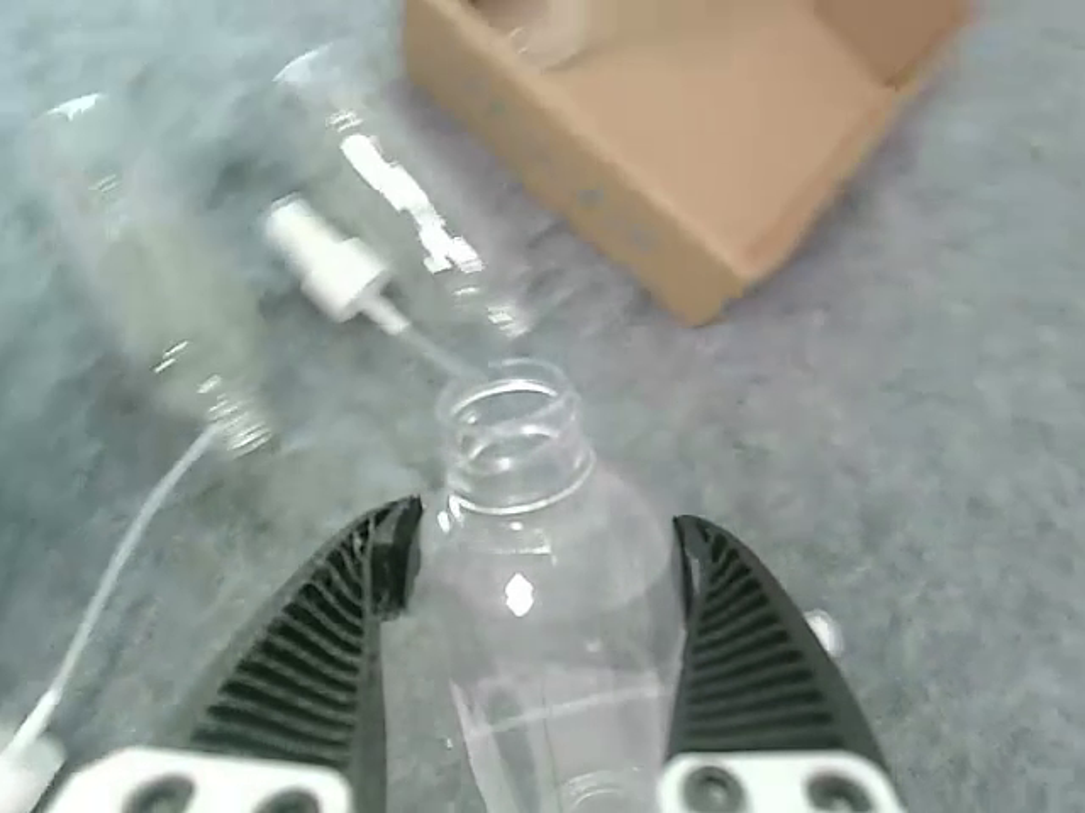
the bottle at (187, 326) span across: 4 cm
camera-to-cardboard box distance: 32 cm
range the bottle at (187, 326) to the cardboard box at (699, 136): 21 cm
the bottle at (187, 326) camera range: 26 cm
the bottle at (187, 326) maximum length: 14 cm
